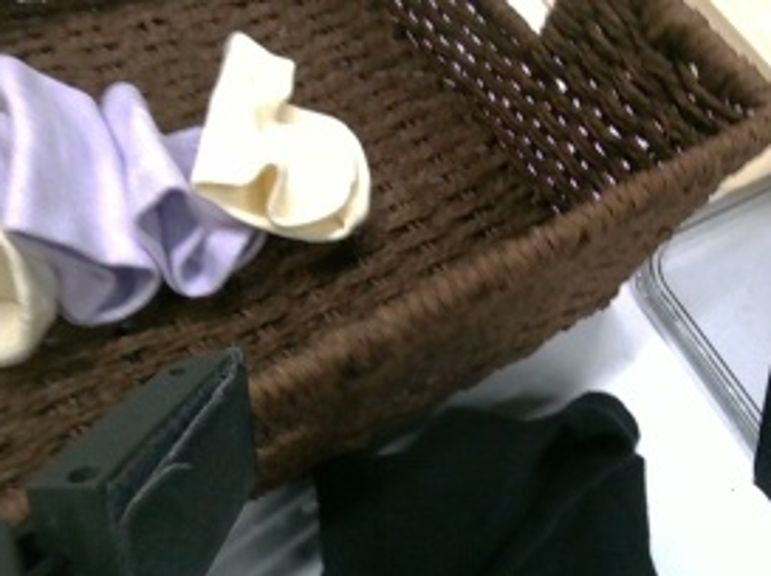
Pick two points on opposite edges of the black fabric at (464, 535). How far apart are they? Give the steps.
Actual size ≈ 12.3 cm
Endpoints: (323, 535), (648, 535)
Size in the image = 648 − 323 = 325 px
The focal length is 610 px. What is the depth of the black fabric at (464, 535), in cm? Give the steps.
Distance from the camera = focal length × actual size ÷ size in the image = 610 × 12.3 ÷ 325 = 23.1 cm
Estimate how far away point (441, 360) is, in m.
0.180
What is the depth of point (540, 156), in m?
0.275
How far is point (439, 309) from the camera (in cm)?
13.5
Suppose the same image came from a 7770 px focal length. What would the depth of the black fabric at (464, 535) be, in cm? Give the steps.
Distance from the camera = focal length × actual size ÷ size in the image = 7770 × 12.3 ÷ 325 = 294.1 cm
